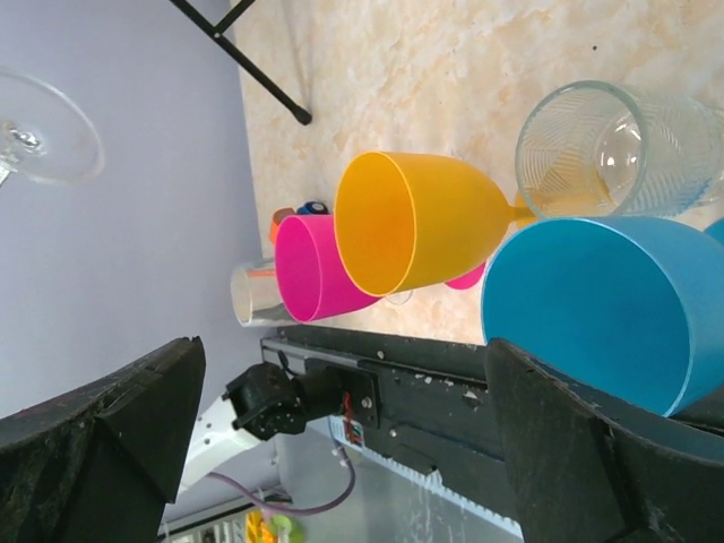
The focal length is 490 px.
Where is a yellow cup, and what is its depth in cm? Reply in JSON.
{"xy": [424, 214], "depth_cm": 24.6}
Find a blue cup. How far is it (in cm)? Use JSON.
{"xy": [621, 294], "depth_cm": 23.5}
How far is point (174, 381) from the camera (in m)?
0.121
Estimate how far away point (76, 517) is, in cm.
7.8
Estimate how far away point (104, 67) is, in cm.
82.6
